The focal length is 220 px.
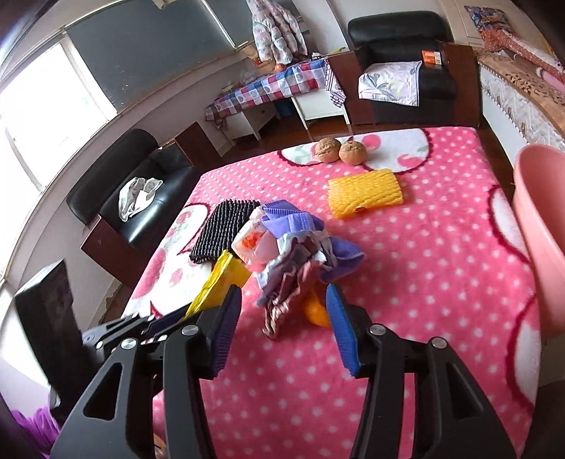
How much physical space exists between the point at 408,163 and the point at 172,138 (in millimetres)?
1152

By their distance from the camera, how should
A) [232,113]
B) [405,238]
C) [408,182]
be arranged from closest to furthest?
[405,238] < [408,182] < [232,113]

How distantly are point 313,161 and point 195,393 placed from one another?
31.8 cm

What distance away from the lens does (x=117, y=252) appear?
2.645ft

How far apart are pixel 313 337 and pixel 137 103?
1.947 metres

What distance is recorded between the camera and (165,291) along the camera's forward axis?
272 millimetres

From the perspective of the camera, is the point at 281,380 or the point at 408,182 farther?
the point at 408,182

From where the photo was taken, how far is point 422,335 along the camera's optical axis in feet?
0.394

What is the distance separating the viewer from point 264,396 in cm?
13.6

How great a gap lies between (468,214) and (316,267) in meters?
0.161

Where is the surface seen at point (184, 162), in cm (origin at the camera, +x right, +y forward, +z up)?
(-56.1, 109.3, 39.6)

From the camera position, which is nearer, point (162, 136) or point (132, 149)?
point (132, 149)

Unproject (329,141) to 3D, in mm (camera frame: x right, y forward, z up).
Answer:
(63, 277, 125)

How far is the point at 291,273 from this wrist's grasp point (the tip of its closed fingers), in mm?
26

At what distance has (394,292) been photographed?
0.499 ft

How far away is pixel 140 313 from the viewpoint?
0.261m

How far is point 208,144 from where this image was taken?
3.687ft

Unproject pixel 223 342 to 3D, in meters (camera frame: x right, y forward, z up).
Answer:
(-0.024, 0.077, -0.044)

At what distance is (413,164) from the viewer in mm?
226

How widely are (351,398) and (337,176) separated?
0.249 metres

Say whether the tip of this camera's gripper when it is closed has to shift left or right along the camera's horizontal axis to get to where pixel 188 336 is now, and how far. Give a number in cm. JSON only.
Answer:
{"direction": "left", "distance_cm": 3.6}

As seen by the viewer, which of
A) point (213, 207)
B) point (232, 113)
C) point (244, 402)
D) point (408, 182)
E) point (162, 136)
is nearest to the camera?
point (244, 402)

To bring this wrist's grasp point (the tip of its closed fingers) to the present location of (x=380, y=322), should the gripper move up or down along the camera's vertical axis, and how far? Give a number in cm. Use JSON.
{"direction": "down", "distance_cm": 3.1}

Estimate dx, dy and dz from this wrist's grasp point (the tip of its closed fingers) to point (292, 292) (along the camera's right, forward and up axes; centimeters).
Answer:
(0.5, 2.4, -0.7)

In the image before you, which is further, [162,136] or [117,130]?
[162,136]

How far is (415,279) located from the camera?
0.149 metres

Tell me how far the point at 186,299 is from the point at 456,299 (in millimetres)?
282
